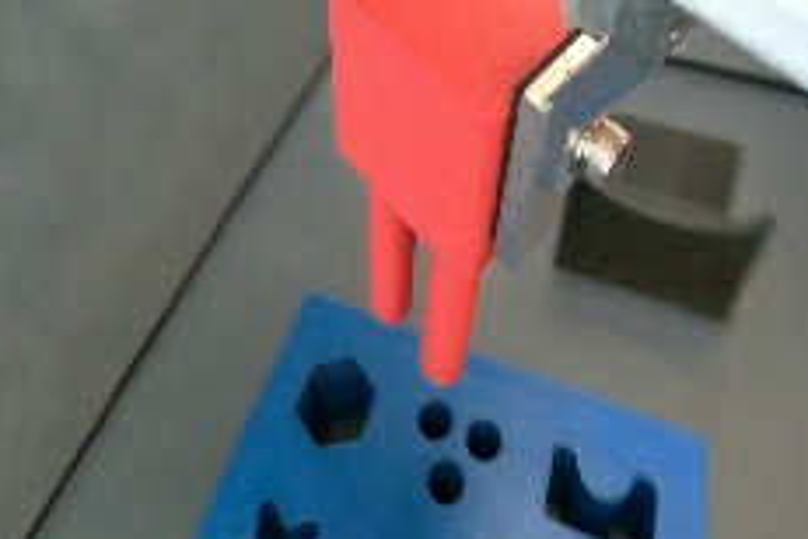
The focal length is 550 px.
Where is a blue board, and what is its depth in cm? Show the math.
Pixel: (550, 537)
Edge pixels: (215, 498), (704, 498)
Size in the image = 704 − 215 = 489 px
True size ≈ 24.1 cm
Distance from the camera = focal length × true size / size in the image = 550 × 24.1 / 489 = 27.1 cm
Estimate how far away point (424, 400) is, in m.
0.30
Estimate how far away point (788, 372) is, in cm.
35.2
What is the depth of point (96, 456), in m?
0.34
